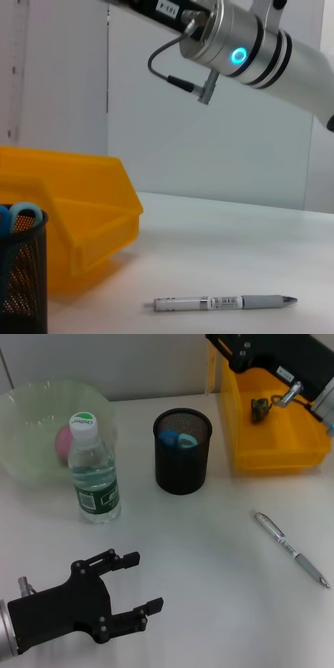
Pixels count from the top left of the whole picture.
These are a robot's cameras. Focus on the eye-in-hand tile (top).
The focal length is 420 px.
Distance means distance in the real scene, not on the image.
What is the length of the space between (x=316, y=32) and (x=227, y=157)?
10.57 inches

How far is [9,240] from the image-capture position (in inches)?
11.26

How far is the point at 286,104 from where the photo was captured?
755 mm

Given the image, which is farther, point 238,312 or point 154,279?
point 154,279

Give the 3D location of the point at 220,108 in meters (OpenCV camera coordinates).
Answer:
(0.100, -0.111, 0.795)

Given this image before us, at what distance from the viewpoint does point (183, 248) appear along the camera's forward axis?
55.5 cm

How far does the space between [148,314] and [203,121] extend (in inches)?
19.02

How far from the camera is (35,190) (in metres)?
0.396

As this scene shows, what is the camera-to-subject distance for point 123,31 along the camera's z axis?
2.745 feet

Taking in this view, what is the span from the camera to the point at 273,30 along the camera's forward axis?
42.3 centimetres

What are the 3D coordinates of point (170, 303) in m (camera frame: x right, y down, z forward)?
(0.004, 0.127, 0.393)

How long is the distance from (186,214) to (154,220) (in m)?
0.067

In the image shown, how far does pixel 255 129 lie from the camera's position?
779 mm

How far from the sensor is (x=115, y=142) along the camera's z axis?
875 mm

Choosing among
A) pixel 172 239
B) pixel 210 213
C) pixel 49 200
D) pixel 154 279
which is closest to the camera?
pixel 49 200

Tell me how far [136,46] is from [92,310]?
572 millimetres

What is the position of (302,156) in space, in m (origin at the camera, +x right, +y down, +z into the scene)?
(0.244, -0.018, 0.760)

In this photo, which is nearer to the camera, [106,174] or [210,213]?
[106,174]

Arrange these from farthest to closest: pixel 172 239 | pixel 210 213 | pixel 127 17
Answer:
pixel 127 17 → pixel 210 213 → pixel 172 239

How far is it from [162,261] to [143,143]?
38.5cm

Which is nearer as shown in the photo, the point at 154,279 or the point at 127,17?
the point at 154,279

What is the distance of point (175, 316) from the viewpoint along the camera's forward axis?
383 millimetres

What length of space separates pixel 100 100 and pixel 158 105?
4.53 inches
